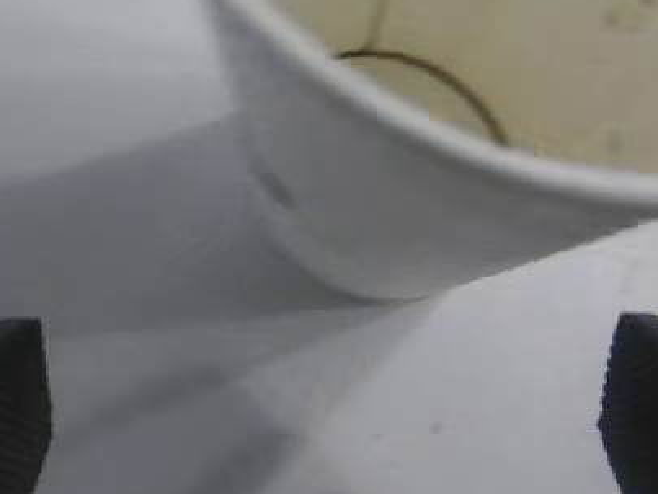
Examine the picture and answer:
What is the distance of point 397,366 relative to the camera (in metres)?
0.212

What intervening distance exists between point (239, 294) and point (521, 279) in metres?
0.074

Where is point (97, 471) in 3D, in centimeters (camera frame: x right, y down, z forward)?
(-5.2, 5.0, 19.5)

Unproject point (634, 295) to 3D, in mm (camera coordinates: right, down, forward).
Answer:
(81, 13, 226)

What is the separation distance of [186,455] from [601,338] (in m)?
0.108

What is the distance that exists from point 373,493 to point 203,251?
0.233 feet

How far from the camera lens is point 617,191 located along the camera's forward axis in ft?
0.329

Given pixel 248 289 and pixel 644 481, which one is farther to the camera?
pixel 248 289

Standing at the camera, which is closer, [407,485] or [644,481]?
[644,481]

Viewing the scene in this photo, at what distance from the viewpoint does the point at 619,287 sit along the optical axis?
22.6cm

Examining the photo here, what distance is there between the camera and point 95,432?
0.198 m

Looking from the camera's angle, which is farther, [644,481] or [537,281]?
[537,281]

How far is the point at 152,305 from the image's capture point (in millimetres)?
209

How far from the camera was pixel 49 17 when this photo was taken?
0.764ft

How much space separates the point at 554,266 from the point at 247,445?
9.2 centimetres

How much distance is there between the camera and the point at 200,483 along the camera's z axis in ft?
0.647

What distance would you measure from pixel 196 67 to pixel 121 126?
0.027m

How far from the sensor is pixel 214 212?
21.9 centimetres

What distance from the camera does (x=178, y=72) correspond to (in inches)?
9.09

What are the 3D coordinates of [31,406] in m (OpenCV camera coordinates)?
(-0.042, 0.022, 0.122)
